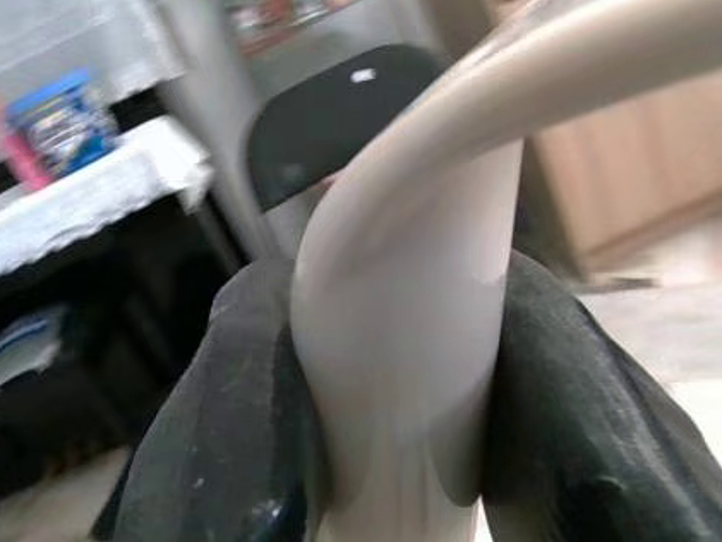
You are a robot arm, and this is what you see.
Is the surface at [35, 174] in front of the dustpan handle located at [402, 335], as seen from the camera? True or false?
False.
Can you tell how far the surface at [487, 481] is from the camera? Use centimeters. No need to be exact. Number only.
8
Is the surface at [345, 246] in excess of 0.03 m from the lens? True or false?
True.
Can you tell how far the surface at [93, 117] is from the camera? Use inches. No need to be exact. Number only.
50
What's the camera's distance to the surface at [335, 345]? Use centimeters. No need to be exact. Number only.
7
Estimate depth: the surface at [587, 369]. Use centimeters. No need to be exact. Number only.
7
